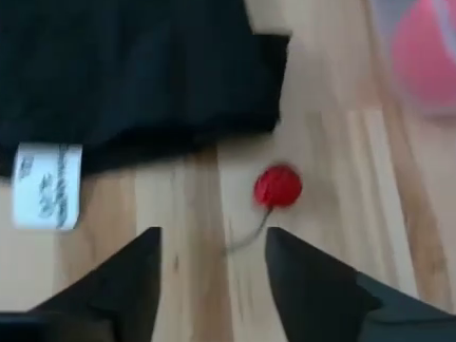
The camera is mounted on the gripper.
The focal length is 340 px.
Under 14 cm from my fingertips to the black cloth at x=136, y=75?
yes

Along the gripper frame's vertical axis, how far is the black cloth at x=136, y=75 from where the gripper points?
up: 4.9 cm

